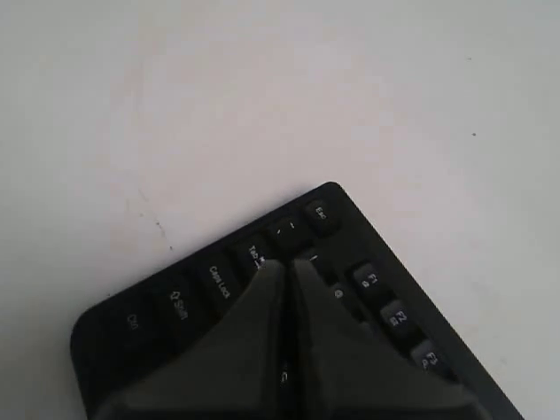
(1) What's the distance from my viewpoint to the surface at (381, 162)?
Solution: Estimated at 25.3 centimetres.
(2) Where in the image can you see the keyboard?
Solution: (175, 308)
